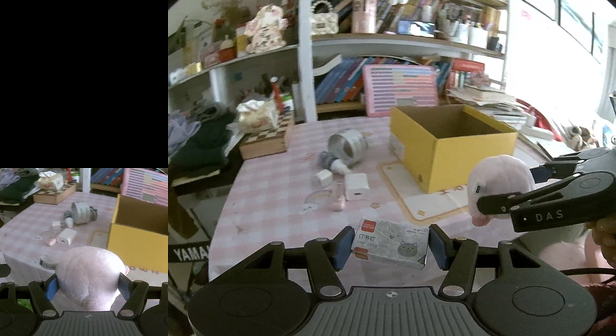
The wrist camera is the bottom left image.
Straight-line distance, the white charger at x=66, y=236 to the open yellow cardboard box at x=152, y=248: 24.0 cm.
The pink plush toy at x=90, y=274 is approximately 6.2 cm in width.
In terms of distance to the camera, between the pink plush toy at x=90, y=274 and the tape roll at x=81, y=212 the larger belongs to the tape roll.
